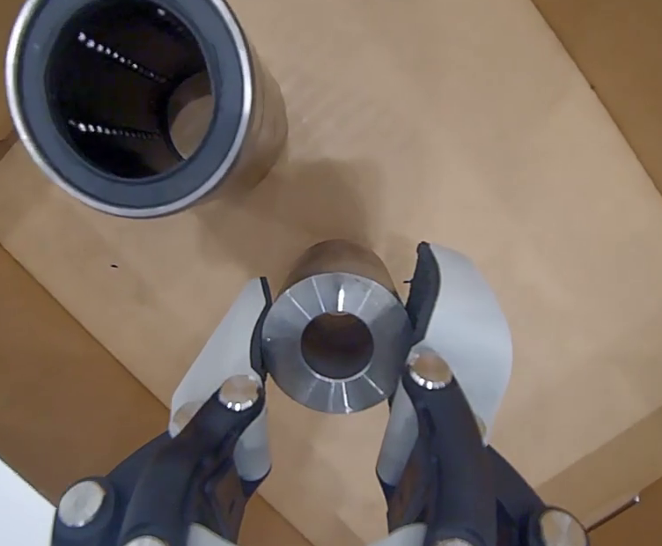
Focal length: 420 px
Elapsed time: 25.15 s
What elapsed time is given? 25.15 s
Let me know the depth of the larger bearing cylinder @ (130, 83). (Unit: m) ~0.110 metres
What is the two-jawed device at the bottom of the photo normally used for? It is used for grasping and holding objects.
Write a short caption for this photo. Gripper closing around a metal sleeve
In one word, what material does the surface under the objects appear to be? Cardboard
